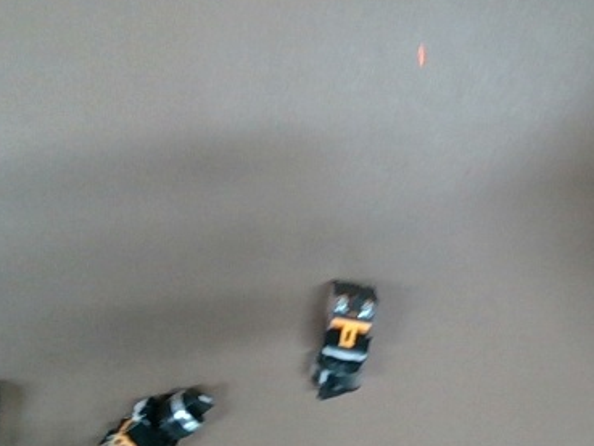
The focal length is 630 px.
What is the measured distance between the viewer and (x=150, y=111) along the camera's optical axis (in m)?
0.406

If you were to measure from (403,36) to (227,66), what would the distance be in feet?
0.365

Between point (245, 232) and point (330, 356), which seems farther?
point (245, 232)

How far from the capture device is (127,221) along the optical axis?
1.370ft

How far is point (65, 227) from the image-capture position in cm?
42.0

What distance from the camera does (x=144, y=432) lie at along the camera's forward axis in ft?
1.348

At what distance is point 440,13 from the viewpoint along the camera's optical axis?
39.0 cm

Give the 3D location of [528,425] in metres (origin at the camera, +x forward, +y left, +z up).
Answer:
(0.430, -0.168, -0.147)

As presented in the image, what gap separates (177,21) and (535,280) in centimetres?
28.7

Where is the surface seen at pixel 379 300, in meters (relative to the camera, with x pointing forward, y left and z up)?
(0.419, -0.056, -0.053)

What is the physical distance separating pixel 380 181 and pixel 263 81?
0.320 feet

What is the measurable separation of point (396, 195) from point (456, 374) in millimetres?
134

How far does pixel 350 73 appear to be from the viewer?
0.398m

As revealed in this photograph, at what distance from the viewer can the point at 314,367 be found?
16.42 inches

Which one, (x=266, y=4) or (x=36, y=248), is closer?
(x=266, y=4)

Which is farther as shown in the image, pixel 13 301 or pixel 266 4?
pixel 13 301

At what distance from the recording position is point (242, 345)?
42.8 centimetres

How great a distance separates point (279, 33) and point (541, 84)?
17.0cm

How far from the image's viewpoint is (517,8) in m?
0.388

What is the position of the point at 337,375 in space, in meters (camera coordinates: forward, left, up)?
(0.399, -0.026, -0.099)
